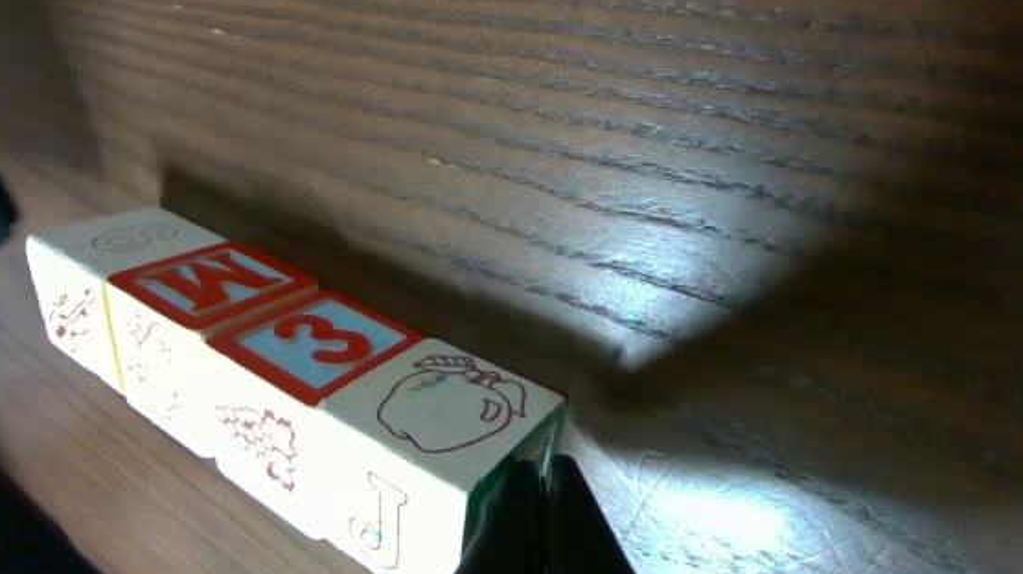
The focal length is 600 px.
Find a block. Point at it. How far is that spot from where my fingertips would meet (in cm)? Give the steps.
Where the fingertips would meet: pixel (532, 509), depth ≈ 9.5 cm
Block: pixel (116, 243), depth ≈ 13.0 cm
Ahead = object depth − fingertip depth = 13.0 − 9.5 = 3.5 cm
Right of the fingertips ≈ -9.1 cm
Down from the fingertips ≈ -4.5 cm
Distance = √(ahead² + right² + down²) = √(3.5² + (-9.1)² + (-4.5)²) = 10.7 cm
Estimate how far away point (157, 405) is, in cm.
12.0
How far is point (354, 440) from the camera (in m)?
0.091
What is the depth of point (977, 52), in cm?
6.1
